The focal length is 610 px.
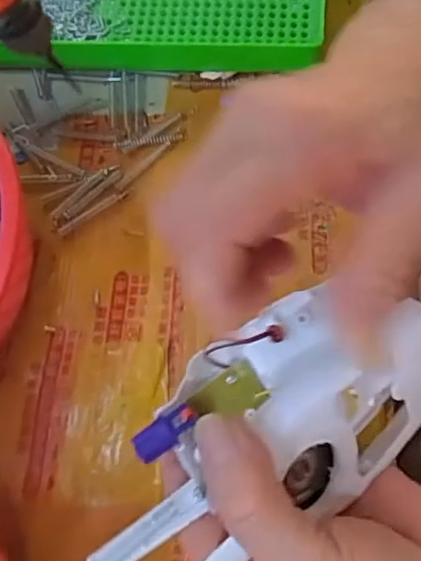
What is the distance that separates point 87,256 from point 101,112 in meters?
0.09

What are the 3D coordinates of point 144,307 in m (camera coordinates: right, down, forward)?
(-0.035, 0.011, 0.343)

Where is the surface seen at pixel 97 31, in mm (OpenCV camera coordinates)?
(-72, -158, 367)

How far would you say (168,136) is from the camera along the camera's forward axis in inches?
14.03

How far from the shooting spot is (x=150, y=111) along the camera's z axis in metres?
0.37

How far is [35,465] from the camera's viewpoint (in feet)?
1.10

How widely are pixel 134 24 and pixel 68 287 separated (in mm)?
168

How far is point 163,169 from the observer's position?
0.35 meters

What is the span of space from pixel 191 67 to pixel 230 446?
0.23 meters

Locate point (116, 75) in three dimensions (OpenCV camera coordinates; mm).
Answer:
(-59, -130, 370)

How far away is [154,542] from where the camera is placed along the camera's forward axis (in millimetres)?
262

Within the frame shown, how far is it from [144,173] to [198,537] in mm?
188

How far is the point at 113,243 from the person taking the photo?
1.156 feet

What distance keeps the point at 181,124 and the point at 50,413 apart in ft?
0.56

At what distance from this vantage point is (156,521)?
0.26 meters

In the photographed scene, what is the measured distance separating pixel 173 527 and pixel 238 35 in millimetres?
263

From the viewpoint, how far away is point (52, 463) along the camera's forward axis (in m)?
0.34

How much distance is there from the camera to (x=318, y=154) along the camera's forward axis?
178mm
